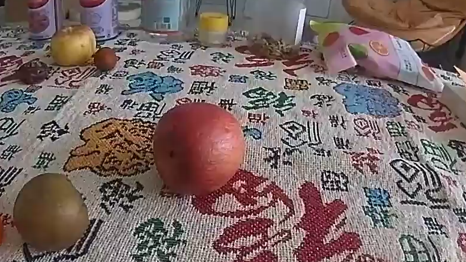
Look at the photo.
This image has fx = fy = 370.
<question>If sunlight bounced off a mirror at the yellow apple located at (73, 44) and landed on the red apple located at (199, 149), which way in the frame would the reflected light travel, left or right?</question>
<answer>right</answer>
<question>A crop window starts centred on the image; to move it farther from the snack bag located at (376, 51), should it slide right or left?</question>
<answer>left</answer>
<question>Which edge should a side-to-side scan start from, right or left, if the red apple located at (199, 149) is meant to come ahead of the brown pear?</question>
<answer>right</answer>
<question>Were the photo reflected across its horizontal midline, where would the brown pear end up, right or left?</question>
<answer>left</answer>
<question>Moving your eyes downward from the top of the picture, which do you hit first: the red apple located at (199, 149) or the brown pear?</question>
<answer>the red apple</answer>
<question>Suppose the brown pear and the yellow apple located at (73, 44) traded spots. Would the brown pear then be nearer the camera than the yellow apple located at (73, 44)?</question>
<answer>no</answer>
